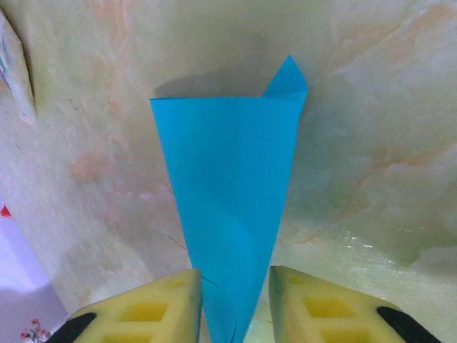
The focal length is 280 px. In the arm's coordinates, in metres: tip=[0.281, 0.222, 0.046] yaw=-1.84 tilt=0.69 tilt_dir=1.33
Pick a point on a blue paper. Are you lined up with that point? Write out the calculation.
Blue paper: pixel (229, 146)
Going straight down, the gripper lands at: (283, 234)
Gap right in the picture ≈ -0.023 m
Gap up in the picture ≈ 0.035 m
Picture right, in the arm's axes = (cos(yaw), sin(yaw)) = (cos(-1.84), sin(-1.84)) = (-0.266, -0.964)
Picture up, in the arm's axes = (-sin(yaw), cos(yaw)) = (0.964, -0.266)
Move = gap right × picture right + gap up × picture up = -0.023 × (-0.266, -0.964) + 0.035 × (0.964, -0.266) = (0.040, 0.013) m
Goal = tip + move = (0.281, 0.222) + (0.040, 0.013) = (0.321, 0.235) m
Distance to move = √(0.040² + 0.013²) = 0.042 m
Lined up (within 0.02 m)? 0.042 ≥ 0.02, so no
